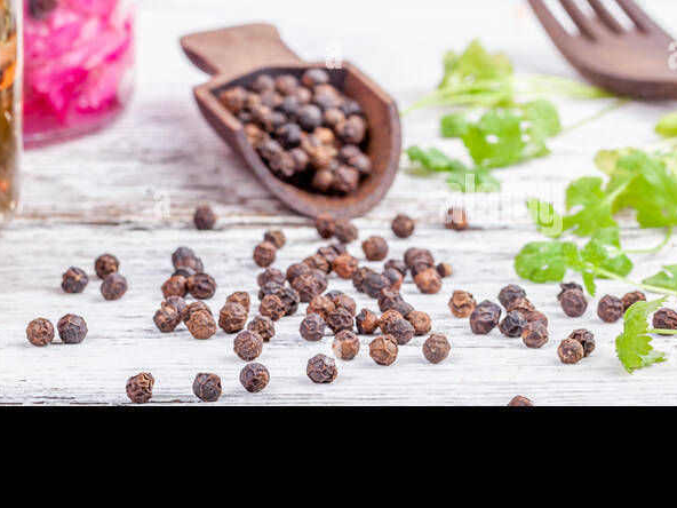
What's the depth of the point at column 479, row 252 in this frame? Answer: 0.616 m
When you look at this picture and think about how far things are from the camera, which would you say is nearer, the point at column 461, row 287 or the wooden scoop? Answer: The point at column 461, row 287
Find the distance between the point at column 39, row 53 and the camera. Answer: 0.673 m
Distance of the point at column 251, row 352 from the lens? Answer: 0.551 m
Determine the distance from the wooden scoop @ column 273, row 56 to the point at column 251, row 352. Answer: 0.172 m
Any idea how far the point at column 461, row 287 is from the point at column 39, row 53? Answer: 0.132 m
